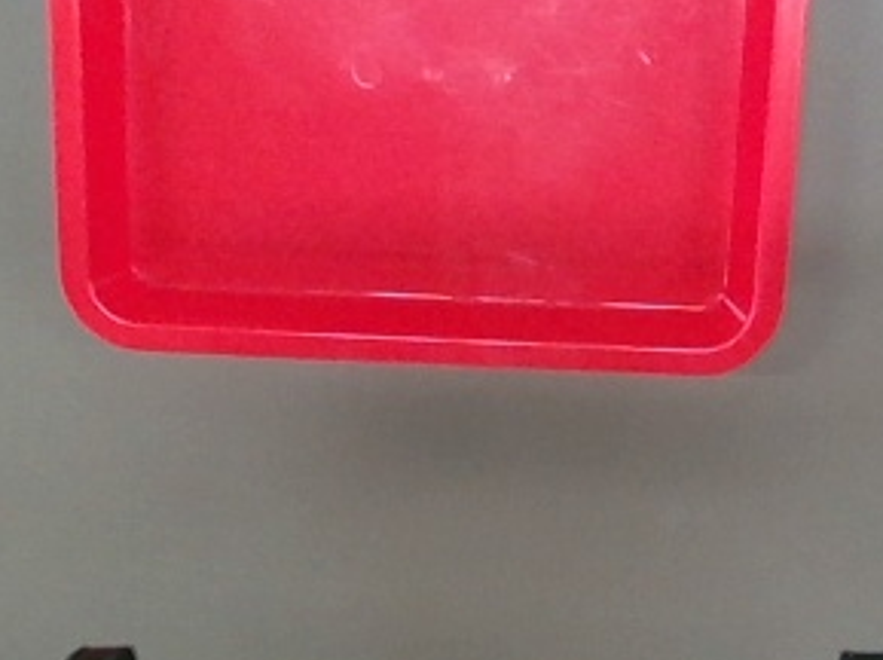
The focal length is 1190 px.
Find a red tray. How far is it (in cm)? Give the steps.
Position in the image: (429, 47)
Endpoints: (53, 48), (797, 78)
Apparent size = √((797 - 53)² + (78 - 48)²) = 745 px
Actual size ≈ 32.8 cm
Depth = focal length × actual size / apparent size = 1190 × 32.8 / 745 = 52.4 cm
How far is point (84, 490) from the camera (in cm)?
59.1
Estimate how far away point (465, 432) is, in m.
0.585
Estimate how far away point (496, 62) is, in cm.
54.7
